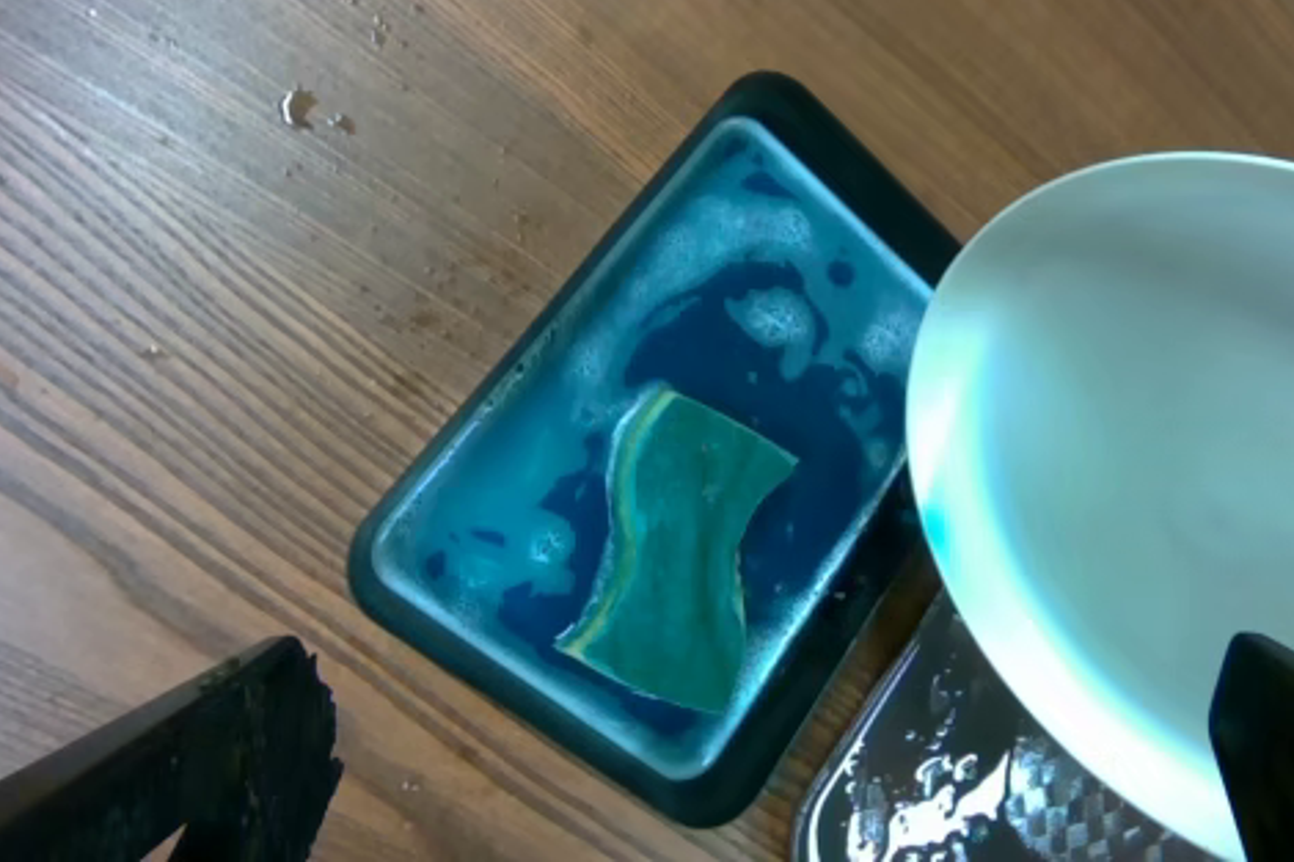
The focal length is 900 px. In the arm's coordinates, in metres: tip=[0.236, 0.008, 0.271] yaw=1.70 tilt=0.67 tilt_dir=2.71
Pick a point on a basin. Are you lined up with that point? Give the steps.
Basin: at (480, 491)
Going straight down, the gripper lands at: (488, 515)
Gap right in the picture ~ -0.004 m
Gap up in the picture ~ 0.010 m
Picture right, in the arm's axes = (cos(yaw), sin(yaw)) = (cos(1.70), sin(1.70)) = (-0.129, 0.992)
Picture up, in the arm's axes = (-sin(yaw), cos(yaw)) = (-0.992, -0.129)
Move = gap right * picture right + gap up * picture up = -0.004 * (-0.129, 0.992) + 0.010 * (-0.992, -0.129) = (-0.009, -0.005) m
Target = tip + move = (0.236, 0.008) + (-0.009, -0.005) = (0.227, 0.003) m
Distance to move = sqrt((-0.009)**2 + (-0.005)**2) = 0.010 m
Lined up (within 0.02 m)? 0.010 < 0.02, so yes
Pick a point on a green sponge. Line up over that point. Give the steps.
Green sponge: at (681, 554)
Going straight down, the gripper lands at: (488, 515)
Gap right in the picture ~ 0.079 m
Gap up in the picture ~ -0.017 m
Picture right, in the arm's axes = (cos(yaw), sin(yaw)) = (cos(1.70), sin(1.70)) = (-0.129, 0.992)
Picture up, in the arm's axes = (-sin(yaw), cos(yaw)) = (-0.992, -0.129)
Move = gap right * picture right + gap up * picture up = 0.079 * (-0.129, 0.992) + (-0.017) * (-0.992, -0.129) = (0.007, 0.081) m
Target = tip + move = (0.236, 0.008) + (0.007, 0.081) = (0.243, 0.089) m
Distance to move = sqrt(0.007**2 + 0.081**2) = 0.081 m
Lined up before moving (within 0.02 m)? 0.081 >= 0.02, so no
